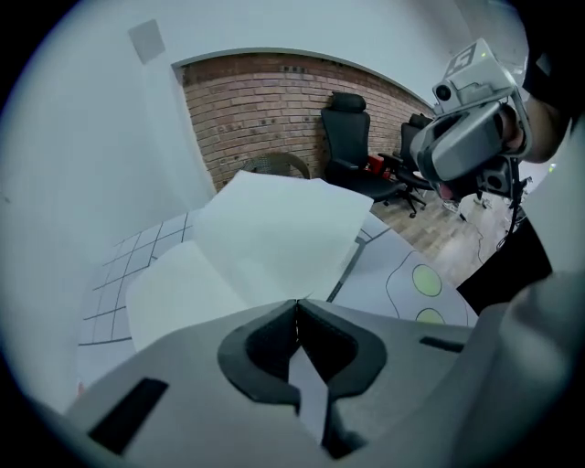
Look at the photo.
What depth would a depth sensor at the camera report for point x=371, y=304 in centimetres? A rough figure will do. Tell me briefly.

Along the camera's viewing axis, point x=371, y=304 is 12 cm out.

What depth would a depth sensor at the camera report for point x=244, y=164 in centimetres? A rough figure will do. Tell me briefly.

Along the camera's viewing axis, point x=244, y=164 is 105 cm out.

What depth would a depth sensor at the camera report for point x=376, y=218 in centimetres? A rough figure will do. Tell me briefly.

Along the camera's viewing axis, point x=376, y=218 is 22 cm out.

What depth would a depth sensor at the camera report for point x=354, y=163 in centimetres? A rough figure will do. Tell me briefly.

Along the camera's viewing axis, point x=354, y=163 is 118 cm out.

